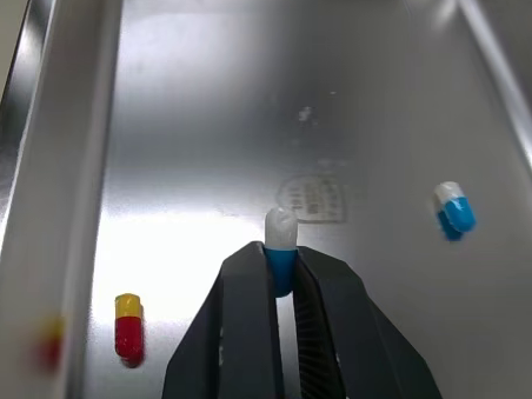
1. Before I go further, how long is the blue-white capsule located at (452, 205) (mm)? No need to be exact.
20
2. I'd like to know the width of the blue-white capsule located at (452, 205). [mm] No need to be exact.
11
